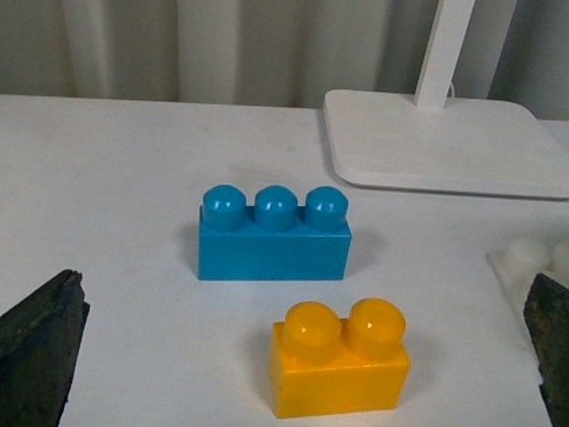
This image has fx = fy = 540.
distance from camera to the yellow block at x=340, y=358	0.260 m
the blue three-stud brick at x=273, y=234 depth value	0.334 m
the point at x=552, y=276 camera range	0.360 m
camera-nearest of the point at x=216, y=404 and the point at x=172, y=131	the point at x=216, y=404
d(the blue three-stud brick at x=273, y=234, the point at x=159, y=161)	0.184 m
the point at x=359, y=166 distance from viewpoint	0.453 m
